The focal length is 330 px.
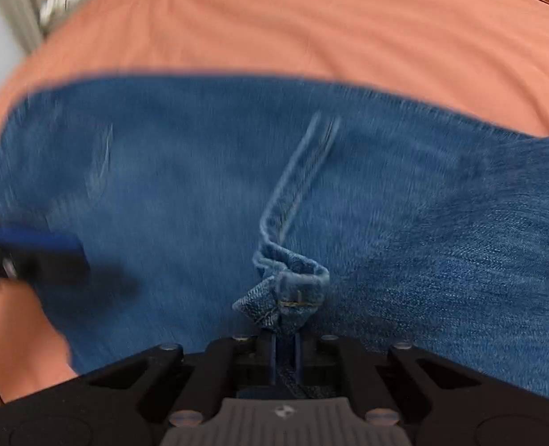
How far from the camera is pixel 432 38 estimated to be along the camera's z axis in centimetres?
29.3

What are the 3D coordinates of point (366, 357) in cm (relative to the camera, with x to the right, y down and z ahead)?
(2.5, 3.6, 8.2)

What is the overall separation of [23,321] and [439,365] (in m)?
0.310

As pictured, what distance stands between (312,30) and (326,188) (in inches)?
8.79

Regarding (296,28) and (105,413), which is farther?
(296,28)

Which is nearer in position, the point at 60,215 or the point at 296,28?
the point at 60,215

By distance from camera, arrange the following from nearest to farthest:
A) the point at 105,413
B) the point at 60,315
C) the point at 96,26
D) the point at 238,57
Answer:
the point at 105,413 → the point at 60,315 → the point at 238,57 → the point at 96,26

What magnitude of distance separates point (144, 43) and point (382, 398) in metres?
0.504

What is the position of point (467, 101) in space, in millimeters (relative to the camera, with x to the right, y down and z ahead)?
(169, -112, 243)

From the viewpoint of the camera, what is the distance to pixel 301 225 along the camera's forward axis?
0.209 metres

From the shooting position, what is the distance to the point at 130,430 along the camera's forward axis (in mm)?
48

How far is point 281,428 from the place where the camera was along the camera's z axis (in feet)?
0.167

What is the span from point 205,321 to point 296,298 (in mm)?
79

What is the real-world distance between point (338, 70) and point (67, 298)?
30.8cm

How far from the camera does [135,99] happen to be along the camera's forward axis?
31.1 centimetres

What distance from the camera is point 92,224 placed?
0.248m

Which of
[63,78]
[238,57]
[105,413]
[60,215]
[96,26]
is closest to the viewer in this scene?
[105,413]

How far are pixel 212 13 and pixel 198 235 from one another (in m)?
0.362

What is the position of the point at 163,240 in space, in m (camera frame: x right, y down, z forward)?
(-0.079, 0.012, 0.225)

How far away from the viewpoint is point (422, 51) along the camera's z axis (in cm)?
28.4

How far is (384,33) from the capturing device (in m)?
0.308

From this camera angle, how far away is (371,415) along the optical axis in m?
0.054

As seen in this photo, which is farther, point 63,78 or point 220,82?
point 63,78
